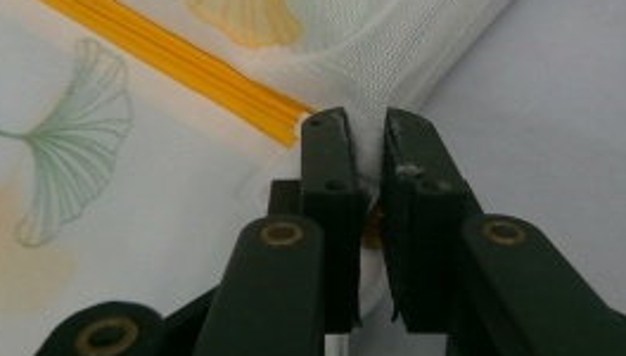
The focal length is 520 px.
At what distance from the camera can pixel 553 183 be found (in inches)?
4.18

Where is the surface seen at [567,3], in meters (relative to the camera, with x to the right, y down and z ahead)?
(0.056, -0.038, 0.108)

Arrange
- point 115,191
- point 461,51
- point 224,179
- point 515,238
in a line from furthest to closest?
point 115,191, point 224,179, point 461,51, point 515,238

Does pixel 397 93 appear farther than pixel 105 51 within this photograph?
No

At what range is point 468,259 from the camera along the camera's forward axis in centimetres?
6.8

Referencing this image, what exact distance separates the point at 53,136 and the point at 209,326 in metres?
0.114

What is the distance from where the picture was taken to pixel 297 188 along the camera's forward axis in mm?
89

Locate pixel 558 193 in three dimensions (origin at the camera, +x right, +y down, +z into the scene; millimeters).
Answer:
(51, 3, 106)

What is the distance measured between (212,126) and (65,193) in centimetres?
5.3

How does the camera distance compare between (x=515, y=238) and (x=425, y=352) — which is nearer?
(x=515, y=238)

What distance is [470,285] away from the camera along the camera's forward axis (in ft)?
0.220

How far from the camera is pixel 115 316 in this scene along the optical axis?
0.060 m

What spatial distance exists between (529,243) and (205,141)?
7.9cm

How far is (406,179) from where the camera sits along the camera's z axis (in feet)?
0.256

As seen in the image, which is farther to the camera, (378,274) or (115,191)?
(115,191)

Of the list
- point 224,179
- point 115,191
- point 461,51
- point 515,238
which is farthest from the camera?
point 115,191

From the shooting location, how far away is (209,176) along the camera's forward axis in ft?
0.395

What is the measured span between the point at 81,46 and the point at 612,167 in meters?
0.141

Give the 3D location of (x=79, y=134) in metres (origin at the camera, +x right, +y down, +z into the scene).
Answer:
(-0.065, -0.012, 0.145)

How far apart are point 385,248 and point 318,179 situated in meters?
0.022

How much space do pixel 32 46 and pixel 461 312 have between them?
0.144m

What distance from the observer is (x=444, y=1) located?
0.095m

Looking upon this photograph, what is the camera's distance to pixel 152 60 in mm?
142
